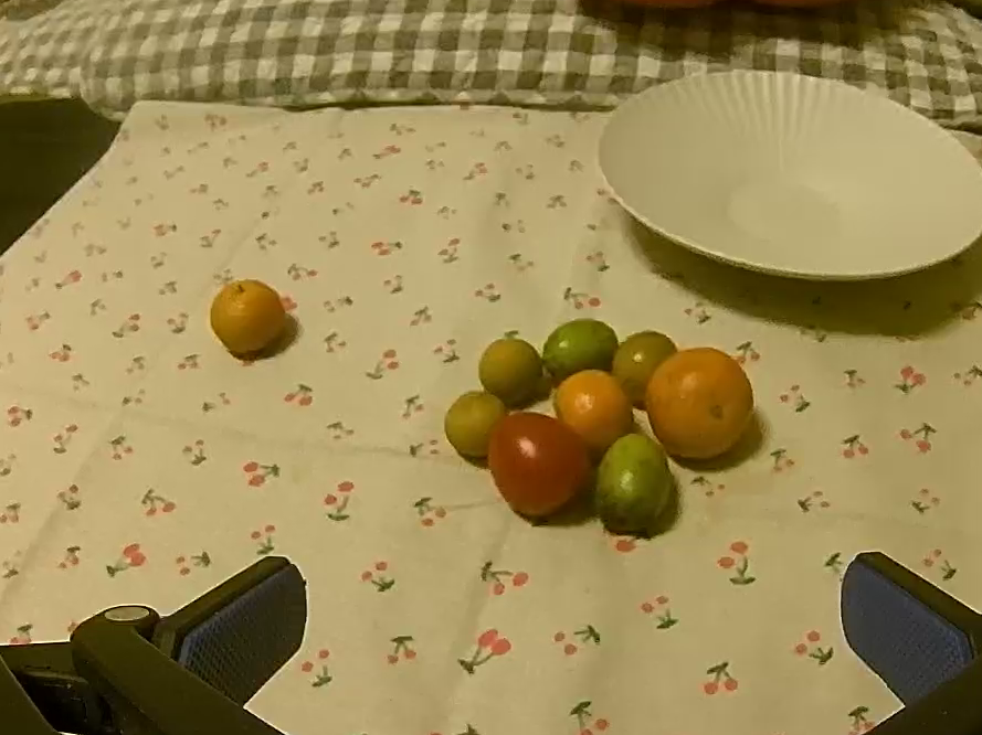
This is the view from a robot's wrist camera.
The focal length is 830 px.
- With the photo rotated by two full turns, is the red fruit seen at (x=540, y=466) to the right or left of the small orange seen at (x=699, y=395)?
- Left.
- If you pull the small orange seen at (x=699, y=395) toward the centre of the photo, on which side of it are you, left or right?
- Left.
